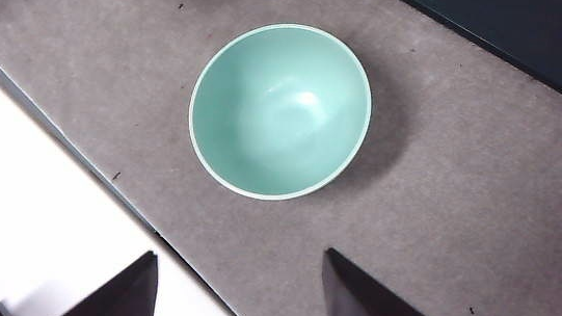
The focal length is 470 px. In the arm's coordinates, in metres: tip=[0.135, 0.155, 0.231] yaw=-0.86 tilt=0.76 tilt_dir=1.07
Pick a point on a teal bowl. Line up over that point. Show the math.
Teal bowl: pixel (278, 117)
Spot straight below the gripper: (338, 297)
Gap right in the picture ≈ -0.036 m
Gap up in the picture ≈ 0.133 m
Picture right, in the arm's axes = (cos(yaw), sin(yaw)) = (cos(-0.86), sin(-0.86)) = (0.652, -0.758)
Picture up, in the arm's axes = (-sin(yaw), cos(yaw)) = (0.758, 0.652)
Move = gap right × picture right + gap up × picture up = -0.036 × (0.652, -0.758) + 0.133 × (0.758, 0.652) = (0.077, 0.114) m
Target = tip + move = (0.135, 0.155) + (0.077, 0.114) = (0.212, 0.269) m
Length of the move = √(0.077² + 0.114²) = 0.138 m
Already lined up (within 0.02 m)? 0.138 ≥ 0.02, so no
